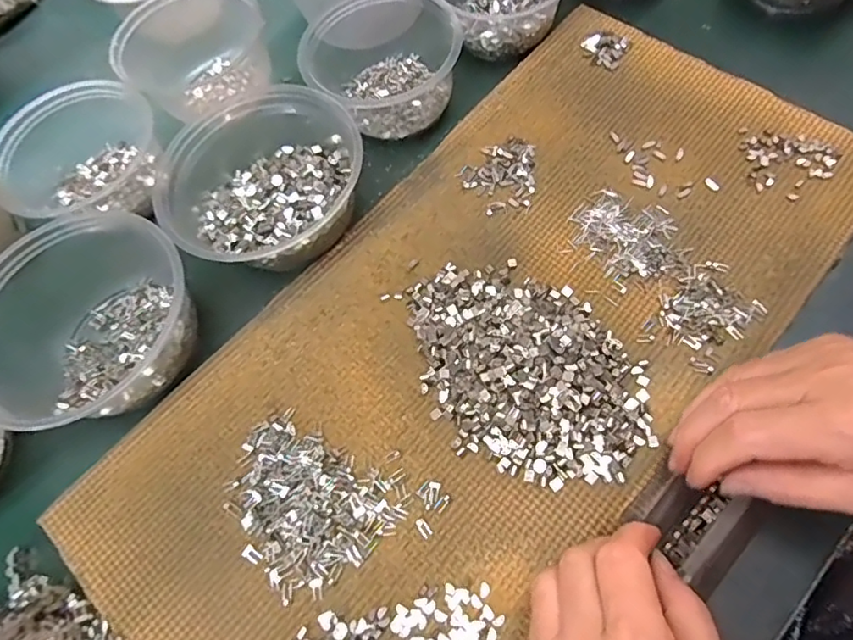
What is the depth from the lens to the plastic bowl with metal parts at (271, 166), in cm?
37.9
